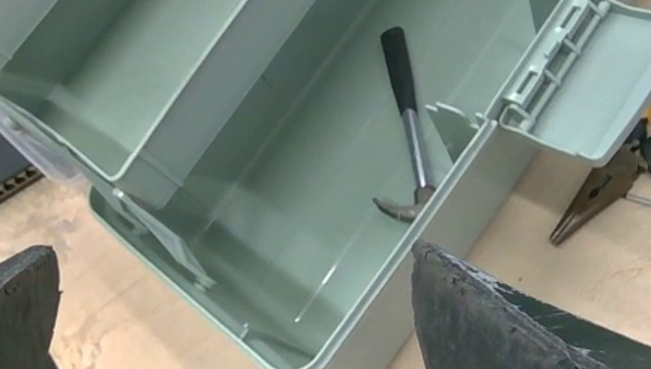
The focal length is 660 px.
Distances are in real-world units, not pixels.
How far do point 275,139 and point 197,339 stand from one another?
16.6cm

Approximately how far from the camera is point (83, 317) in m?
0.528

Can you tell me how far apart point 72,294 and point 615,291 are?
410 mm

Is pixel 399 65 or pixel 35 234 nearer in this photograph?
pixel 399 65

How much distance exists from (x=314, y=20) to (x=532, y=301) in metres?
0.429

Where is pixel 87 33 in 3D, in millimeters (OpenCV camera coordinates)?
(-174, -110, 455)

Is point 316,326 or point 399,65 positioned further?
point 399,65

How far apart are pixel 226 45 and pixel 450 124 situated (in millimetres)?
130

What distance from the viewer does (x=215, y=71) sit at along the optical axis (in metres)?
0.356

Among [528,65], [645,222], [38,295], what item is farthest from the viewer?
[645,222]

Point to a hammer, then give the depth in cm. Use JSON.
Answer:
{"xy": [403, 83], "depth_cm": 48.9}

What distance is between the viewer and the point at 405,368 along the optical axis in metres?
0.413

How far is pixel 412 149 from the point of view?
1.520 feet

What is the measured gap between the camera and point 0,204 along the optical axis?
2.093ft

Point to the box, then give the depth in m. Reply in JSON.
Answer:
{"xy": [370, 342], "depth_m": 0.360}

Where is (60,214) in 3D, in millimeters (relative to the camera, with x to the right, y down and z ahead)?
(-251, 29, 595)

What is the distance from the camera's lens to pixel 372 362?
1.245 feet

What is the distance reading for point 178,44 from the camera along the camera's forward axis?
0.421m

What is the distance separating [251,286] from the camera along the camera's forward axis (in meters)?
0.470
